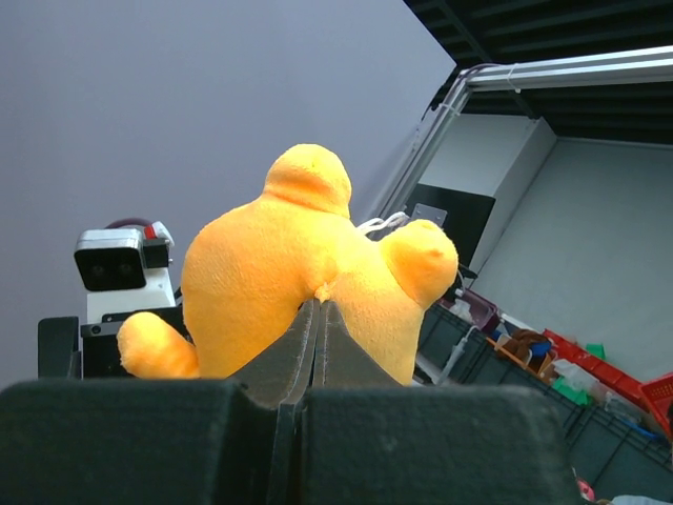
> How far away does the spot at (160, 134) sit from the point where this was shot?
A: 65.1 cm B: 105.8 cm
A: 65.1 cm
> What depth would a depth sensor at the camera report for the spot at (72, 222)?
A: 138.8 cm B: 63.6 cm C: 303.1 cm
B: 63.6 cm
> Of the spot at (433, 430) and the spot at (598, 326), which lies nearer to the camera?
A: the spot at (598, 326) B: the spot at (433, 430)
B: the spot at (433, 430)
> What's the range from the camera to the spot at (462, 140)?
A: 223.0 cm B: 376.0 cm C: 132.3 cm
B: 376.0 cm
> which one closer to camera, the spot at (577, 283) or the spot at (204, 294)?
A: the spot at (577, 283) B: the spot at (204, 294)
B: the spot at (204, 294)
